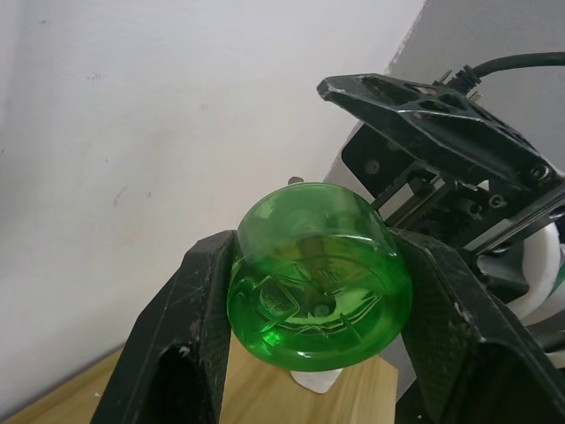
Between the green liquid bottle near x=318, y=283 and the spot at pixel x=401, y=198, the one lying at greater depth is the spot at pixel x=401, y=198.
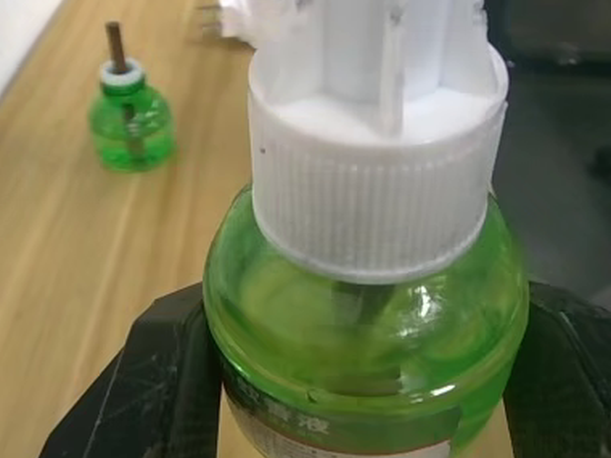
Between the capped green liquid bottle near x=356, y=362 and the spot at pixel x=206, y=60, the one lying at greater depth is the spot at pixel x=206, y=60.
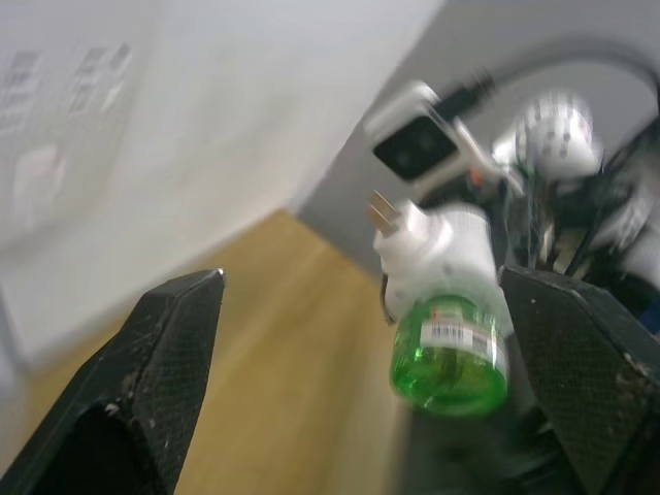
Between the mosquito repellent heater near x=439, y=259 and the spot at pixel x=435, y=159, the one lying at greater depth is the spot at pixel x=435, y=159.
